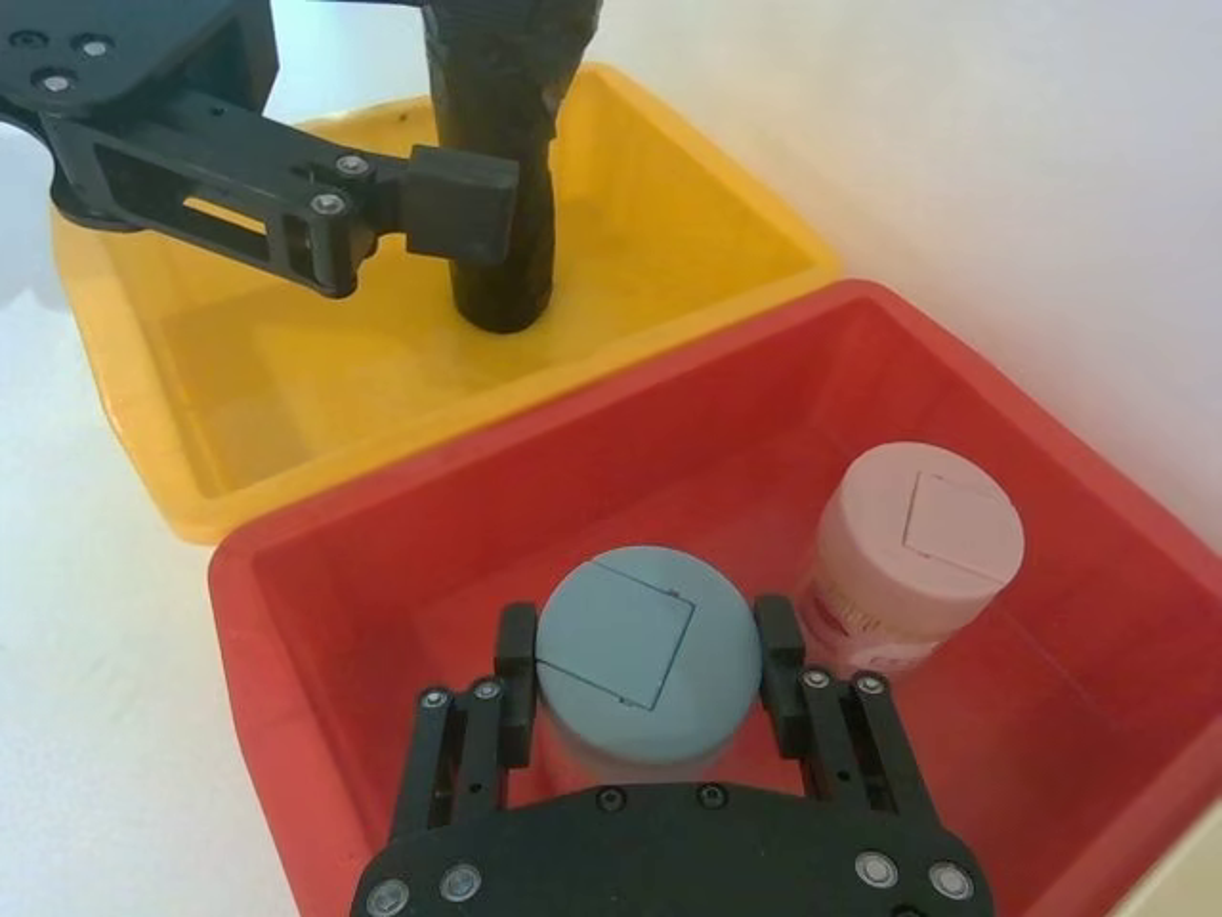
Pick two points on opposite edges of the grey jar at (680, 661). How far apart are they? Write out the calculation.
Real span ≈ 4.8 cm
Opposite edges: (539, 674), (758, 654)
Span in pixels = √((758 - 539)² + (674 - 654)²) = 220 px
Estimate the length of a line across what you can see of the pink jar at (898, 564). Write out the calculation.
Real span ≈ 4.7 cm
Opposite edges: (831, 497), (961, 627)
Span in pixels = √((961 - 831)² + (627 - 497)²) = 184 px
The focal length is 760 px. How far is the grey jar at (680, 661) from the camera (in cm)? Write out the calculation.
Distance = focal length × real span / span in pixels = 760 × 4.8 / 220 = 16.6 cm
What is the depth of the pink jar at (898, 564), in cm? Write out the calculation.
Distance = focal length × real span / span in pixels = 760 × 4.7 / 184 = 19.4 cm
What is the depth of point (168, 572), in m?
0.259
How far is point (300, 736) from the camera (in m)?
0.163
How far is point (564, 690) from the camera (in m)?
0.160
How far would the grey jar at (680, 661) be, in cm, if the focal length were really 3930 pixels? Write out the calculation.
Distance = focal length × real span / span in pixels = 3930 × 4.8 / 220 = 85.7 cm
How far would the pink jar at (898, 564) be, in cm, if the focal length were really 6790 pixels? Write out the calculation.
Distance = focal length × real span / span in pixels = 6790 × 4.7 / 184 = 173.4 cm
